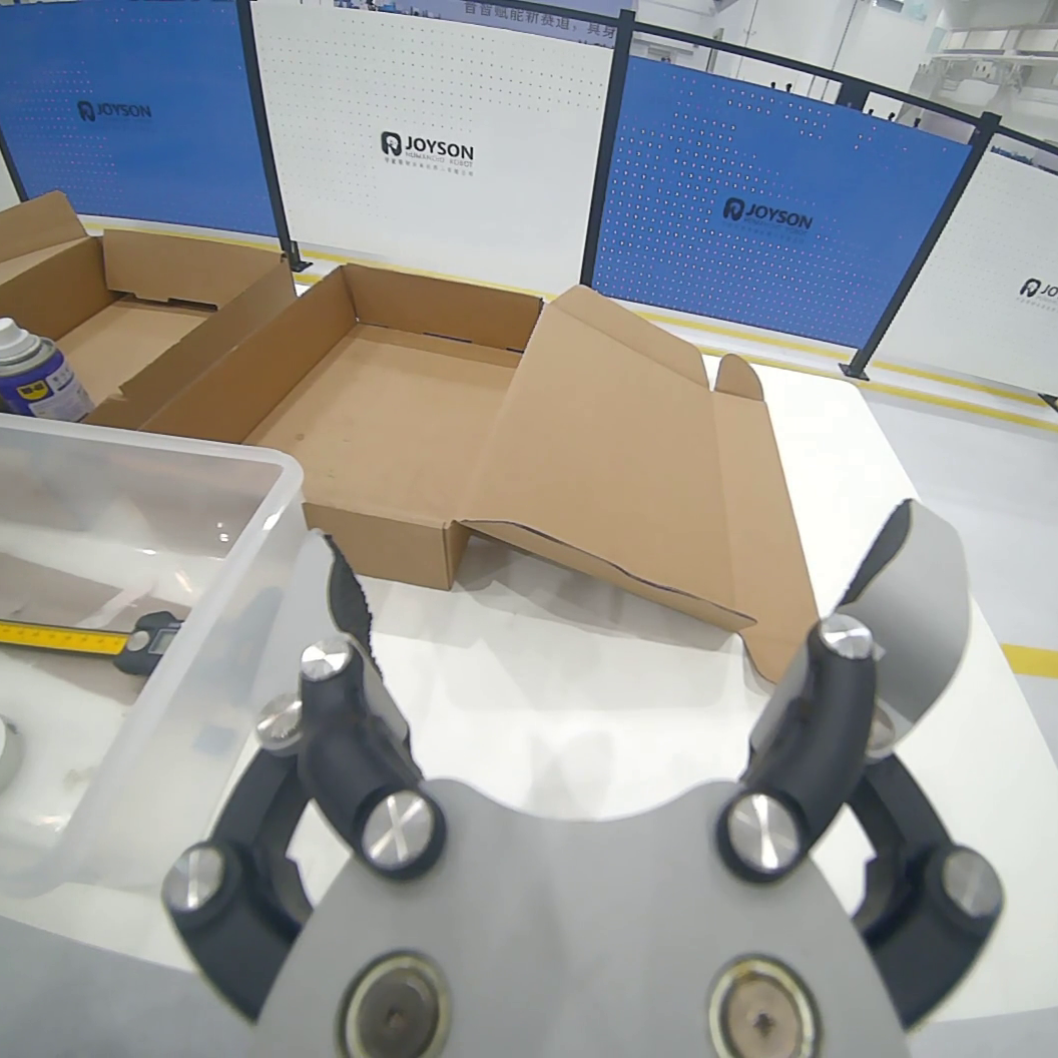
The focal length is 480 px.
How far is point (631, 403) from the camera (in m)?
0.43
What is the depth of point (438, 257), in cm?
235.9
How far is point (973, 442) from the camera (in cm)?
212.9
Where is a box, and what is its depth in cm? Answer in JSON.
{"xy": [594, 450], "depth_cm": 35.8}
